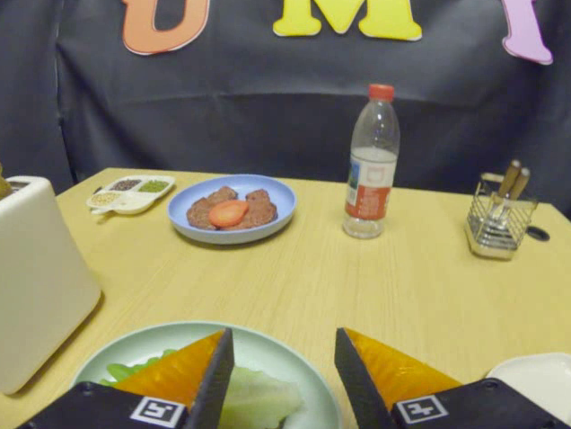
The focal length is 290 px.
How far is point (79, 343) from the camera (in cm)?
20.9
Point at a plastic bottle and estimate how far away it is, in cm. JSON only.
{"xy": [374, 147], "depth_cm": 34.5}
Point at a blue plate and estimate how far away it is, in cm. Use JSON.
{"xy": [243, 183], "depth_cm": 55.2}
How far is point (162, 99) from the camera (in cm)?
69.4
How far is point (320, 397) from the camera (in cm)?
16.1
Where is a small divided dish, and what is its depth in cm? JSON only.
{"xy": [131, 192], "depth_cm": 54.7}
